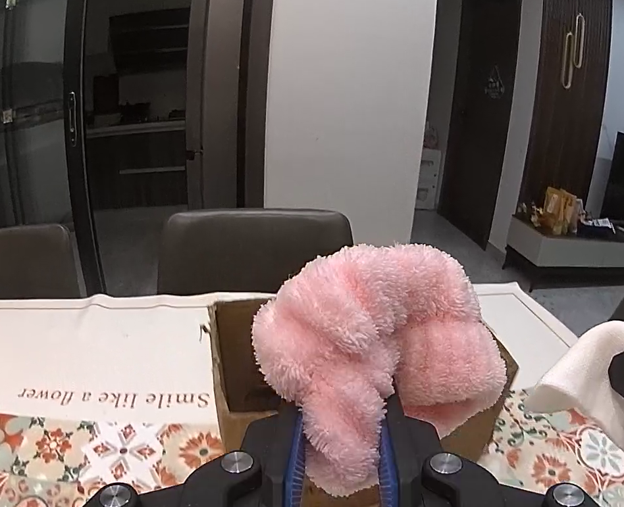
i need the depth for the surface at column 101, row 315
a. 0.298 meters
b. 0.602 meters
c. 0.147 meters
b
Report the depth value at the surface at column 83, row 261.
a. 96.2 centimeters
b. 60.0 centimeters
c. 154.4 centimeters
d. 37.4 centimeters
c
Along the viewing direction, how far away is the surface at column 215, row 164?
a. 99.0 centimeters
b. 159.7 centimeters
b
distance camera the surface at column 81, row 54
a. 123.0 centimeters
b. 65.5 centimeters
a
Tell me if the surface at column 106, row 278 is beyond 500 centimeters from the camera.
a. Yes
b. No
b
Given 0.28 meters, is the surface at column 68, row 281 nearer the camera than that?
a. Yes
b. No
b
